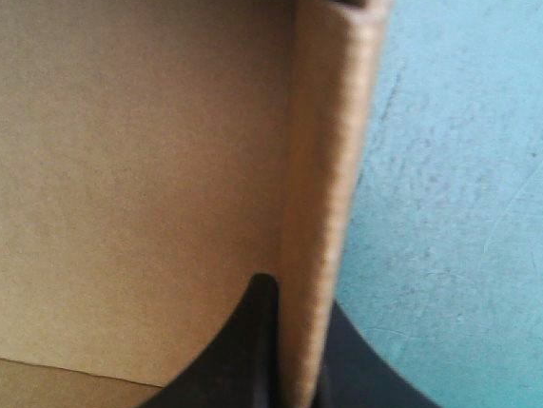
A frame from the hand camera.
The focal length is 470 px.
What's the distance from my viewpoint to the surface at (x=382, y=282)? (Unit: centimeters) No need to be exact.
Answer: Roughly 25 centimeters
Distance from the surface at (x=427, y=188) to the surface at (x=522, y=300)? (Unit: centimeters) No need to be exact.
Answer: Roughly 7 centimeters
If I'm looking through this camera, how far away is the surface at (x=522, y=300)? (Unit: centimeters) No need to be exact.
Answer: Roughly 24 centimeters
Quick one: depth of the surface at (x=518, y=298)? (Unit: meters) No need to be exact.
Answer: Roughly 0.24 meters
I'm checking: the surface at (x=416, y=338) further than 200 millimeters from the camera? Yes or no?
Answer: Yes
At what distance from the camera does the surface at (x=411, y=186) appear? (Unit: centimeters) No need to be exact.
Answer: Roughly 24 centimeters
